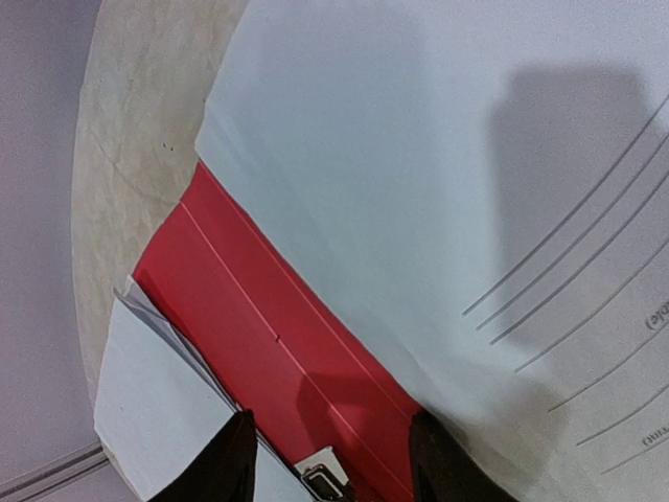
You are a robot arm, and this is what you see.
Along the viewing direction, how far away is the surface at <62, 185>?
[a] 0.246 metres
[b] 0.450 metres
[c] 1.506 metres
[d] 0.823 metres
a

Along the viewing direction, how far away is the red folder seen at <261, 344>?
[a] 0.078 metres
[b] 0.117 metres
b

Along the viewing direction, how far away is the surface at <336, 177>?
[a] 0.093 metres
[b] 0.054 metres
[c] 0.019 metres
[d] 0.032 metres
a

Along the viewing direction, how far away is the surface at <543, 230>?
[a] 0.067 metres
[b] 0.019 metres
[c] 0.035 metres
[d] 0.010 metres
a

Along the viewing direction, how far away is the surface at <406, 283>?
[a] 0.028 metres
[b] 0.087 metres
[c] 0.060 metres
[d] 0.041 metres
b

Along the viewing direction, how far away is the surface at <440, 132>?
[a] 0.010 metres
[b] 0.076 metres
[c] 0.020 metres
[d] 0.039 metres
b

